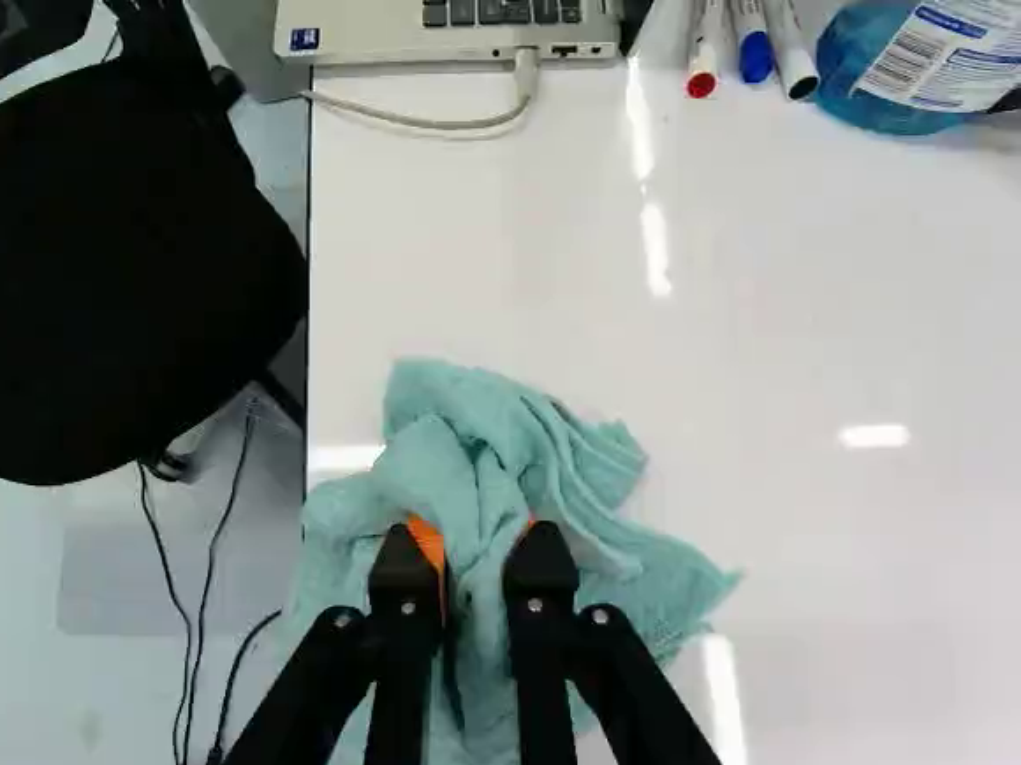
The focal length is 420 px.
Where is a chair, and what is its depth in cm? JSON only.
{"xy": [99, 291], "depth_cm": 47.2}
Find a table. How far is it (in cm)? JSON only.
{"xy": [881, 618], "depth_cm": 20.0}
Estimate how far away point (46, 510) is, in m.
0.99
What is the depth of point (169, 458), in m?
0.97
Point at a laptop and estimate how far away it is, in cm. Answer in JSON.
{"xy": [407, 30], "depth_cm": 25.9}
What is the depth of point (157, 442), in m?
0.55
